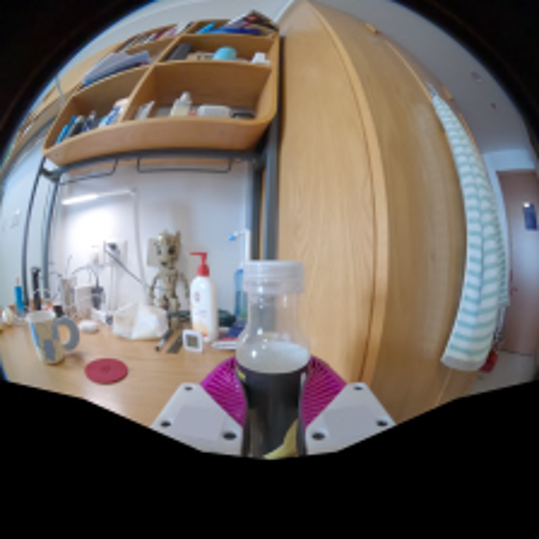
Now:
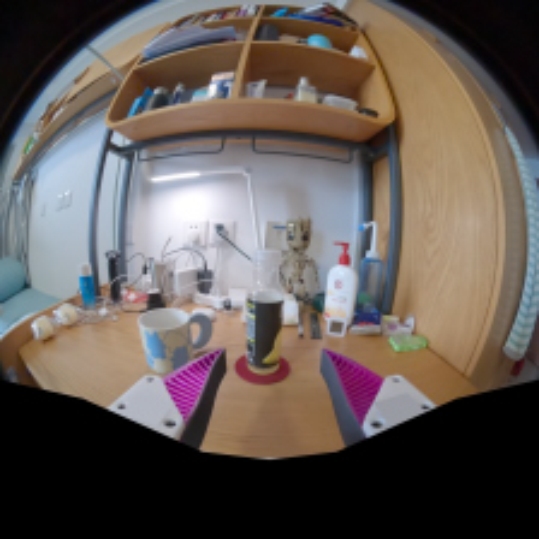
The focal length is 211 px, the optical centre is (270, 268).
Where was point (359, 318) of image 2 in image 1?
[226, 333]
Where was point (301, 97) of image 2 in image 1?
[174, 112]
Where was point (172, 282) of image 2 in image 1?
[72, 297]
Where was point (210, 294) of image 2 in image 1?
[100, 310]
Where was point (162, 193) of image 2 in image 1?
[74, 215]
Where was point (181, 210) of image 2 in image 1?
[86, 231]
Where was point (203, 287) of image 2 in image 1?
[96, 303]
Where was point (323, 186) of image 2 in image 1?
[209, 200]
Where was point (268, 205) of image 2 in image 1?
[154, 223]
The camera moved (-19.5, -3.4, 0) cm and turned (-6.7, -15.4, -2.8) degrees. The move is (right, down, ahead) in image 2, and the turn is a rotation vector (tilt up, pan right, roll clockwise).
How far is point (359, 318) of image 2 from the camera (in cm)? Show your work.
Same point in image 1: (226, 333)
Lens distortion: too large to triangulate
Depth ≈ 47.6 cm
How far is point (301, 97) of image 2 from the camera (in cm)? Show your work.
Same point in image 1: (174, 112)
Lens distortion: too large to triangulate
Depth ≈ 37.0 cm
